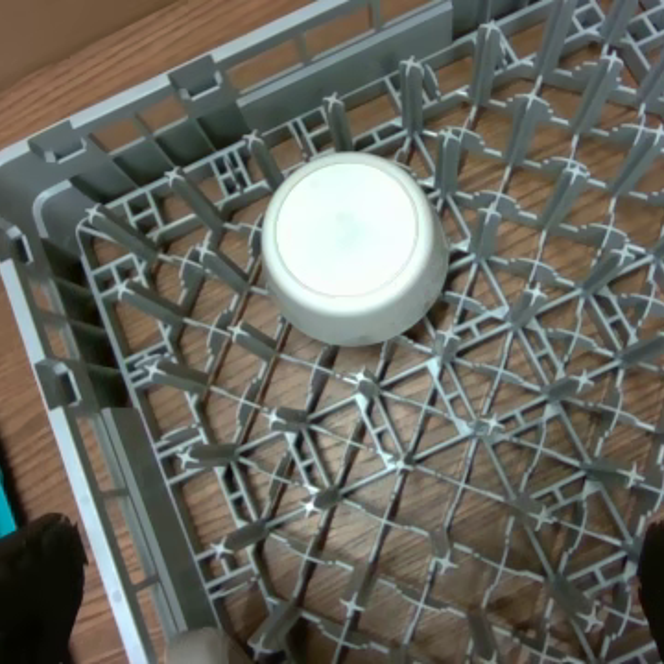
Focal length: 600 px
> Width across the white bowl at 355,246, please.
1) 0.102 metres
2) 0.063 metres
1
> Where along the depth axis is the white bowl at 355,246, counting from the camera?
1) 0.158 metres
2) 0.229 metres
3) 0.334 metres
3
